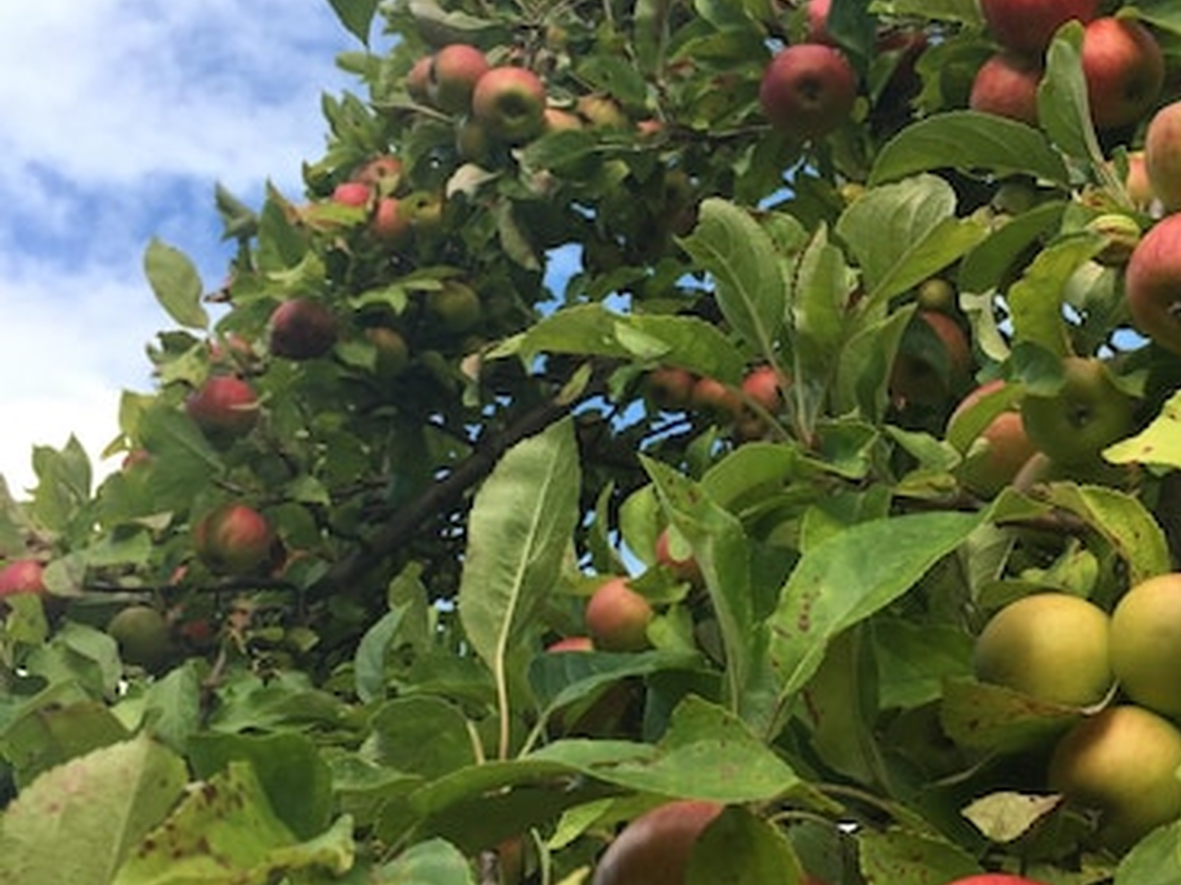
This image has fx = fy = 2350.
Input: Which of the spot at [880, 246] and the spot at [909, 748] is at the greater distance from the camera?
Output: The spot at [880, 246].
Input: For this image, determine the depth of the green leaf near [519, 548]. Measure in centimetres.
Output: Approximately 82.1 cm.
Input: Could you tell me how far apart the green leaf near [519, 548] and the spot at [500, 516] really are? Measure in centimetres.
Output: Approximately 1.3 cm.
Input: Taking depth into account, what's the distance between the spot at [909, 748] and the spot at [896, 658]? Measure in centimetres.
Output: Approximately 4.2 cm.
Input: Estimate how far from the lens the spot at [500, 516] is. Measure in centimetres.
Output: Approximately 82.3 cm.
Input: For this image, determine the depth of the spot at [896, 658]. Measure in centimetres.
Output: Approximately 79.5 cm.
